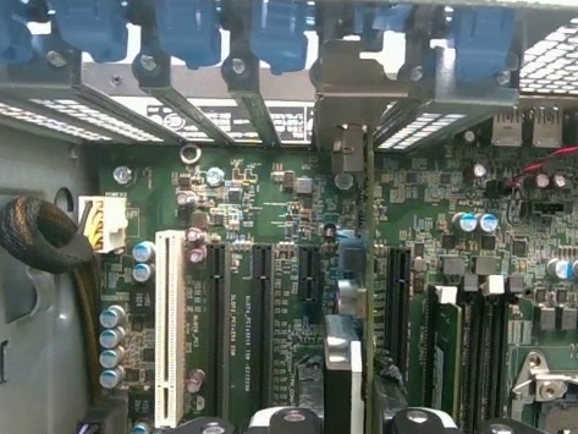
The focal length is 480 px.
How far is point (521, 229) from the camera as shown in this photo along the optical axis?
0.217 m

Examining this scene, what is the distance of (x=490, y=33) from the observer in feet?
0.316

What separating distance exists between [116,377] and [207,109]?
0.452 feet

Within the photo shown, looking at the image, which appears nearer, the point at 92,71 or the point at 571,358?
the point at 92,71

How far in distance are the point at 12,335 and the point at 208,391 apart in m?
0.086

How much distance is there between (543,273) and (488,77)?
143mm

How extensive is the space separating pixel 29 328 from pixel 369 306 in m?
0.127

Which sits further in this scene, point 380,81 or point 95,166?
point 95,166

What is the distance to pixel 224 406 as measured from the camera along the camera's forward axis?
0.223m

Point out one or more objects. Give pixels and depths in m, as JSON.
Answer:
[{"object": "gpu", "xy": [346, 384], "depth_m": 0.141}, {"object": "motherboard", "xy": [518, 237], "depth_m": 0.217}]

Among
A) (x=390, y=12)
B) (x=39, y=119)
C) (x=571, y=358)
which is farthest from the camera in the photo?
(x=571, y=358)

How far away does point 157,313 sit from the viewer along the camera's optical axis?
21.3cm

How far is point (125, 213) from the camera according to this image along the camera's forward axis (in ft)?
0.732

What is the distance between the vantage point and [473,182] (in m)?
0.217

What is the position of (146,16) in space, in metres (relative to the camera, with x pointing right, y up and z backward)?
(-0.031, 0.043, -0.106)

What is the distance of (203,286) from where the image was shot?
0.222 m

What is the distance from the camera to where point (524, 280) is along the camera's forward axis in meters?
0.217

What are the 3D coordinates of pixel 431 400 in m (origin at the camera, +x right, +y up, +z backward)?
(0.066, -0.084, -0.215)
